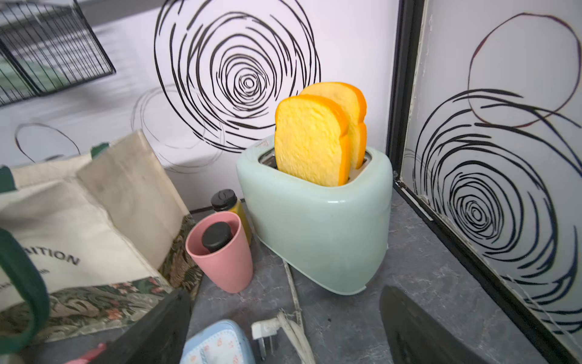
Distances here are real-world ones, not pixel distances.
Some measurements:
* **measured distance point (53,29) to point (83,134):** 19 cm.
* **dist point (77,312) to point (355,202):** 44 cm.
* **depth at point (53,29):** 33 cm.
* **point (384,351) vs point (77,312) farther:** Point (77,312).
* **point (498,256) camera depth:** 30 cm.
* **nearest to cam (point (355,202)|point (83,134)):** Point (355,202).
